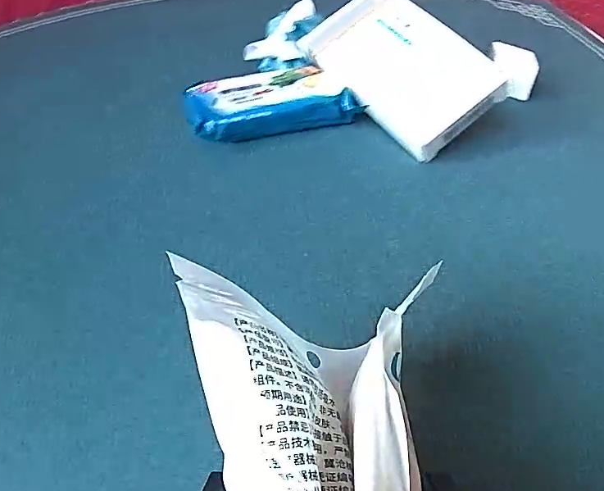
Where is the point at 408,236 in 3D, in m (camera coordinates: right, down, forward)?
(0.046, -0.005, 0.220)

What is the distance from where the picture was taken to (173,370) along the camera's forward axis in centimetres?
16.7

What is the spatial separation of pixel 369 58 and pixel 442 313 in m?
0.150

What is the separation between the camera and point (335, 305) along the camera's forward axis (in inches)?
7.50

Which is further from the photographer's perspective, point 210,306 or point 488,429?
point 488,429

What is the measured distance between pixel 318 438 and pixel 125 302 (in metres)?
0.122

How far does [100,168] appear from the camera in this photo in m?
0.251

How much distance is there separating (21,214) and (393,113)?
19.2cm

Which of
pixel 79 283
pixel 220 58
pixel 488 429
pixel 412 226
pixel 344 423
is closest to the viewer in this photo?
pixel 344 423

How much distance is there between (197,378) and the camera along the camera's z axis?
16.5 centimetres

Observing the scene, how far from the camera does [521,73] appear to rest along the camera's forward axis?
317mm

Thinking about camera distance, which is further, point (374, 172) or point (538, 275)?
point (374, 172)

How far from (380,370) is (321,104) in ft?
0.614

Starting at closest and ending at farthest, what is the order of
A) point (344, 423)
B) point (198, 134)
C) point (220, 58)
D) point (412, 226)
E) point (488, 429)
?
point (344, 423), point (488, 429), point (412, 226), point (198, 134), point (220, 58)

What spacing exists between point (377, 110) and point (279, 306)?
0.126 metres

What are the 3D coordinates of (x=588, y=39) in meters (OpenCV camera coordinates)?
(0.315, -0.255, 0.483)

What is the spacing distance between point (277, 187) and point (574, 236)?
0.149 m

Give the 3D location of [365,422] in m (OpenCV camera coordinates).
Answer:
(0.013, 0.035, 0.096)

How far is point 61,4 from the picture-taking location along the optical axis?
0.530 meters

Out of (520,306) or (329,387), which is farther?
(520,306)

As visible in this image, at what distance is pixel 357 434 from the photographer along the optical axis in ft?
0.309

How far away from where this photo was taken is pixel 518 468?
144mm

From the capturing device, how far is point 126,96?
30.7 cm
